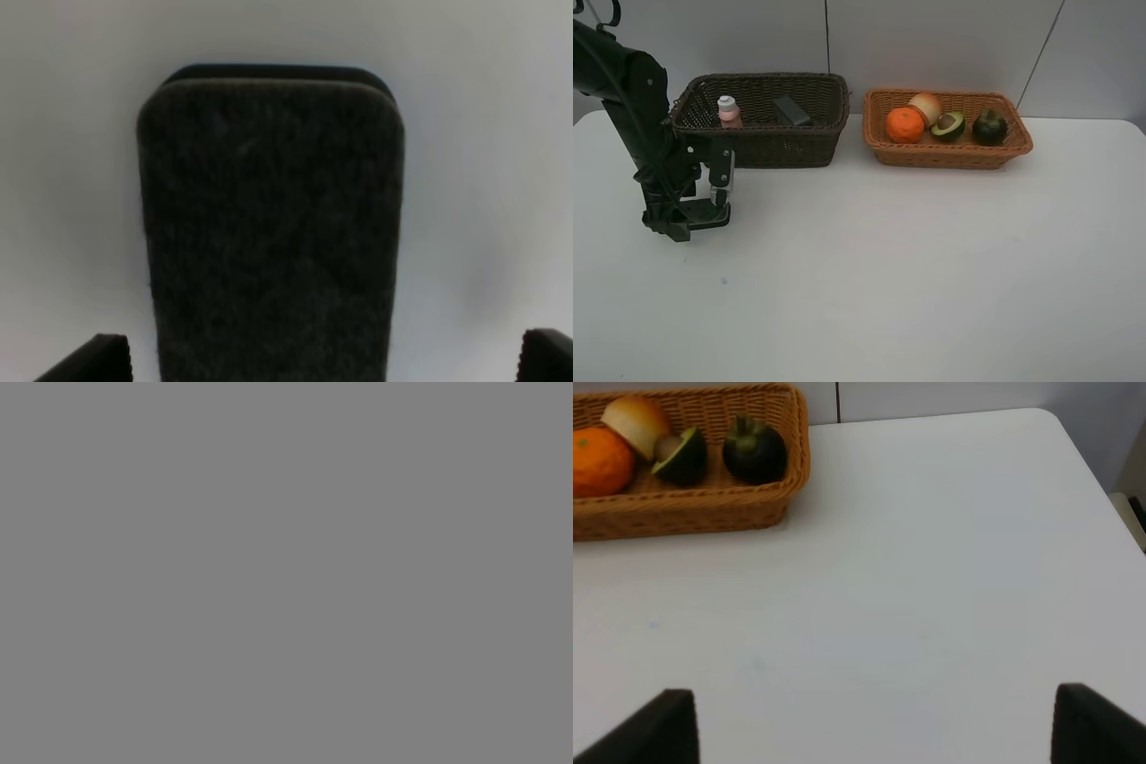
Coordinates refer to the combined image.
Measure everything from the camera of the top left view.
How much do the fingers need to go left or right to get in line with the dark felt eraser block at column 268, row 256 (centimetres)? left 1.1 centimetres
